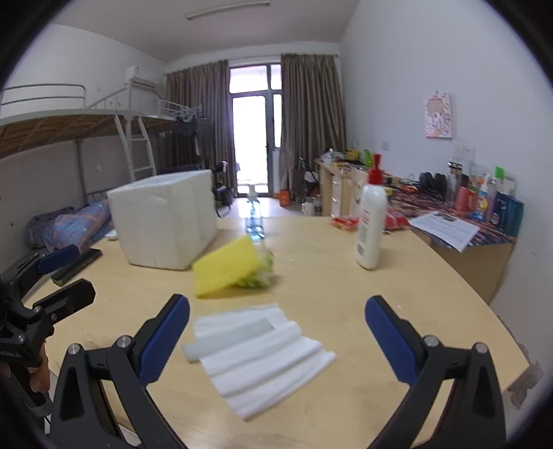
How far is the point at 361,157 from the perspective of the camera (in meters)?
2.57

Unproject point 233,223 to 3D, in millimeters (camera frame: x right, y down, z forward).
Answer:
(-120, -34, 588)

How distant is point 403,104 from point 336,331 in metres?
1.90

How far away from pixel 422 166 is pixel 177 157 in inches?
155.06

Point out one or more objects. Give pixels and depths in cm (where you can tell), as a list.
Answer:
- white foam box [168, 221]: 32.1 cm
- green-white scrap [259, 276]: 30.6 cm
- white lotion bottle [372, 226]: 32.3 cm
- blue spray bottle [255, 221]: 46.8 cm
- cluttered desk [463, 214]
- yellow sponge [226, 269]: 30.0 cm

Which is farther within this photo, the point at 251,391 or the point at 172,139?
the point at 172,139

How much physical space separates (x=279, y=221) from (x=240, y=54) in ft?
13.10

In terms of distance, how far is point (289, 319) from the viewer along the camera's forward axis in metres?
0.25

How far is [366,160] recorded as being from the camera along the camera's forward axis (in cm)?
225.2

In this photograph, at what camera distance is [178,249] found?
1.126 ft

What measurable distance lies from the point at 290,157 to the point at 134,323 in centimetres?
356.5

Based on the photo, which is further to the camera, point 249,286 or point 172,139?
point 172,139

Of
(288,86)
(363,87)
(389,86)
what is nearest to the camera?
(389,86)

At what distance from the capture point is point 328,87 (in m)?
2.96

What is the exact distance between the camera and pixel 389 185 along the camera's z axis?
1.12m

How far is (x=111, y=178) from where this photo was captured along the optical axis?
90.34 inches

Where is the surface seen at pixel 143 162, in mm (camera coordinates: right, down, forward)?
(-2306, -1272, 3001)

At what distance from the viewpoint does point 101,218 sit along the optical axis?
1197mm
